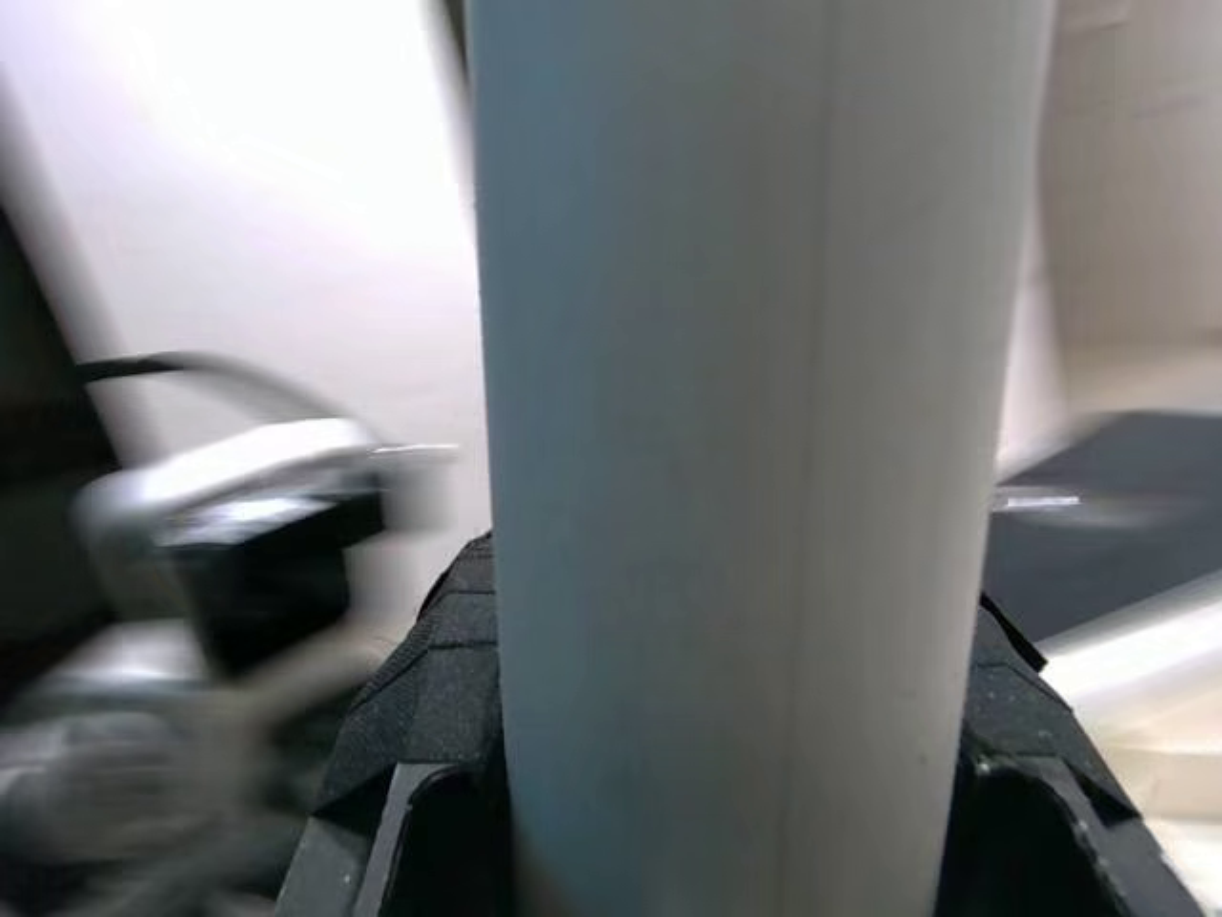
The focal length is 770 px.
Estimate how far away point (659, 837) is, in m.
0.057
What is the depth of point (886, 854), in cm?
5.9
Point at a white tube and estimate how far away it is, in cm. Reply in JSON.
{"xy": [753, 205], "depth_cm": 4.7}
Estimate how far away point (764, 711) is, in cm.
5.4
